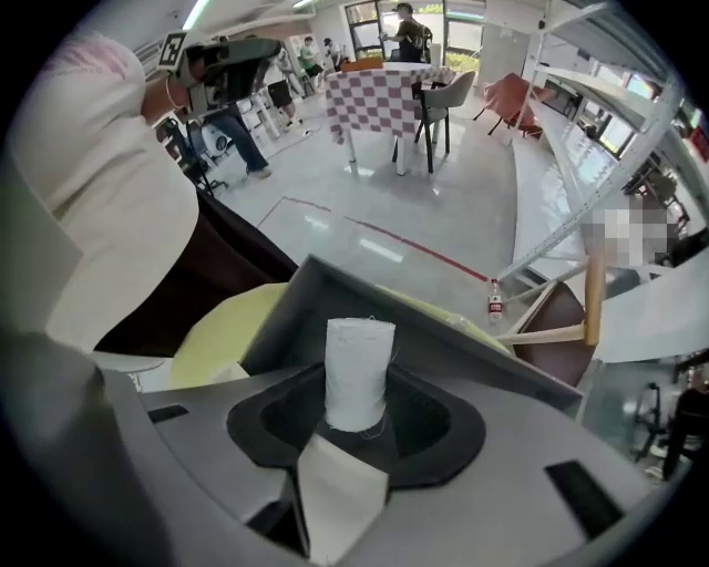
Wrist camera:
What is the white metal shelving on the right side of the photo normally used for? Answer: It is normally used for storing or displaying items.
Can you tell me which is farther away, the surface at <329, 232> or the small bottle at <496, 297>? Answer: The surface at <329, 232> is deeper.
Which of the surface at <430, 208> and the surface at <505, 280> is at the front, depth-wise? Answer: The surface at <505, 280>, I think.
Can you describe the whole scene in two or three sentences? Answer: A grey gripper in the foreground holds a white, roll-like object with loose threads. Beyond it is a bright room with a shiny floor marked with red lines, a table with a checkered cloth, and several chairs. People stand in the background near large windows, and white metal shelving is on the right.
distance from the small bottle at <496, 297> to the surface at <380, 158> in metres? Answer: Roughly 1.480 m in a straight line.
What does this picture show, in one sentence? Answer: It is a fisheye view from a gripper holding a white cylindrical object, with a bright room containing tables, chairs, shelves and people beyond it.
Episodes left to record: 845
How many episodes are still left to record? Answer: There are 845 episodes left to record.
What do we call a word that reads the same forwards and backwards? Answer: A palindrome
